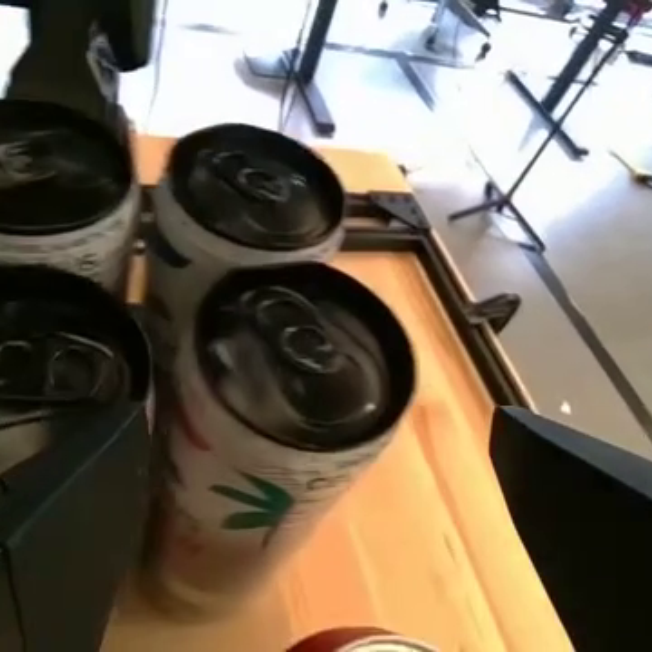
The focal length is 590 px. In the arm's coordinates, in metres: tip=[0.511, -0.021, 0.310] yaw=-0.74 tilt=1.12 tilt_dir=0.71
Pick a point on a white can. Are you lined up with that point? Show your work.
White can: at (296, 408)
Going straight down, the gripper lands at: (304, 480)
Gap right in the picture ≈ -0.004 m
Gap up in the picture ≈ 0.014 m
Picture right, in the arm's axes = (cos(yaw), sin(yaw)) = (cos(-0.74), sin(-0.74)) = (0.738, -0.674)
Picture up, in the arm's axes = (-sin(yaw), cos(yaw)) = (0.674, 0.738)
Move = gap right × picture right + gap up × picture up = -0.004 × (0.738, -0.674) + 0.014 × (0.674, 0.738) = (0.006, 0.013) m
New position = tip + move = (0.511, -0.021) + (0.006, 0.013) = (0.517, -0.008) m
Distance to move = √(0.006² + 0.013²) = 0.014 m
Lined up (within 0.02 m)? 0.014 < 0.02, so yes
